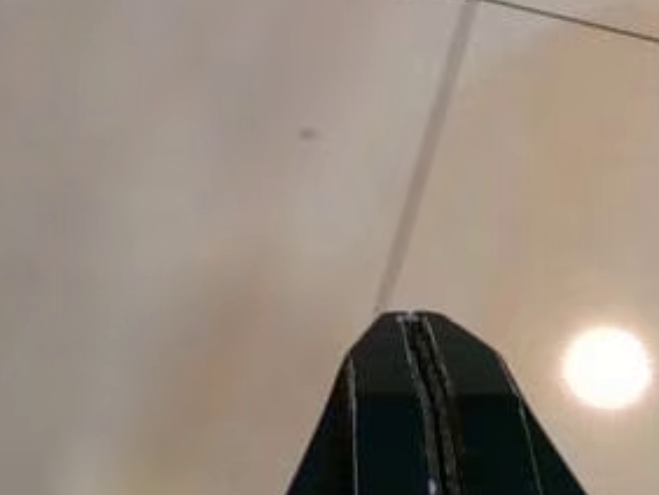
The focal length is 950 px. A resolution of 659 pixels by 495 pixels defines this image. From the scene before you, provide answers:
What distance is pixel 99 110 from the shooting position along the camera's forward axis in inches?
32.25

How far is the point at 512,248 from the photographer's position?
76.6 cm

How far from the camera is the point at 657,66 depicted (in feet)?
2.63

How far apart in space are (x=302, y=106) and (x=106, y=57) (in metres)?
0.18

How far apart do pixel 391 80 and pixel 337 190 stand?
4.29 inches

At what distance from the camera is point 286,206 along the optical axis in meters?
0.79

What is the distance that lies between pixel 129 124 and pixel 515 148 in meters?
0.33

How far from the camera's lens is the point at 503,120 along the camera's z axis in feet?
2.61

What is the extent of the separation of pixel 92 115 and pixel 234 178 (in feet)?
0.46

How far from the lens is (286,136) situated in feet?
2.63

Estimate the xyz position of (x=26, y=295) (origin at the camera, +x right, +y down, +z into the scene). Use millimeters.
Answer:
(-251, 38, 787)

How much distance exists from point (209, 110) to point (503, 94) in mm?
253

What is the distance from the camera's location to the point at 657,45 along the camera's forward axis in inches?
31.78

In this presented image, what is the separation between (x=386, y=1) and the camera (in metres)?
0.83

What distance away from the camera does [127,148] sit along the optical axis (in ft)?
2.66

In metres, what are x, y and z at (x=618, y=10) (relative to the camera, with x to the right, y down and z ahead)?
(0.252, -0.209, 0.816)

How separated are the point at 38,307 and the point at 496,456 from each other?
748 mm

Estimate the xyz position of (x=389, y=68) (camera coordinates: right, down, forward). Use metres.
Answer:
(0.052, -0.156, 0.813)
